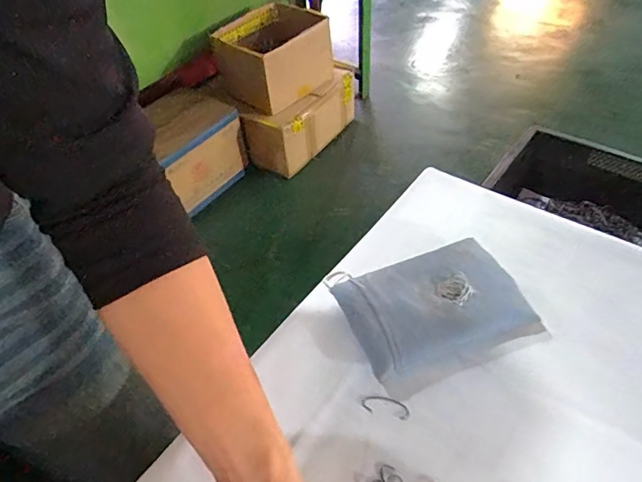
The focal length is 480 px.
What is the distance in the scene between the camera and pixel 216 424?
0.275 metres

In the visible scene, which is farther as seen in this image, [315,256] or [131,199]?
[315,256]

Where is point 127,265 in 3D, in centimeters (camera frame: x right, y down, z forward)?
(-12.1, 1.6, 29.8)

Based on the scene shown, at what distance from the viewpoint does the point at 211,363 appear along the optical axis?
275 millimetres

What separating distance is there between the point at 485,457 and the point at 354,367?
13.0cm

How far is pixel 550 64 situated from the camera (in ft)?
6.826

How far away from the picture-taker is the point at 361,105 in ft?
6.153

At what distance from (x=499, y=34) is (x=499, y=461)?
2278 mm

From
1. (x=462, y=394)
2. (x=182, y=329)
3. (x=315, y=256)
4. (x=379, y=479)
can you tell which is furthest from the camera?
(x=315, y=256)

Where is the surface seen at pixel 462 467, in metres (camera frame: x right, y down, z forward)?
(0.112, 0.178, 0.375)

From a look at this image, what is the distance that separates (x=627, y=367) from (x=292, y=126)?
120.9 cm

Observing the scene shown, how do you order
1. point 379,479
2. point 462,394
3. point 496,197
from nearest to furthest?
point 379,479 < point 462,394 < point 496,197

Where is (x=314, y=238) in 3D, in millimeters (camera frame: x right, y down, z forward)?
(-21, -7, 1604)

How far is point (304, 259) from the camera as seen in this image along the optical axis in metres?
1.596

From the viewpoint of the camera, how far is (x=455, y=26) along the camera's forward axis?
2.453 meters

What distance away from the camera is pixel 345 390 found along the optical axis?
0.425 metres

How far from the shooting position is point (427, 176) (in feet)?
1.987

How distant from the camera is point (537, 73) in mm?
2078

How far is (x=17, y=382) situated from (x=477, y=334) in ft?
1.310

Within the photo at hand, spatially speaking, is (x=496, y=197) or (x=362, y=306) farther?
(x=496, y=197)

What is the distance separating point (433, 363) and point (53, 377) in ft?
1.107

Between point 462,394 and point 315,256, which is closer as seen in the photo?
point 462,394

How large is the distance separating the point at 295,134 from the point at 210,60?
0.380 meters
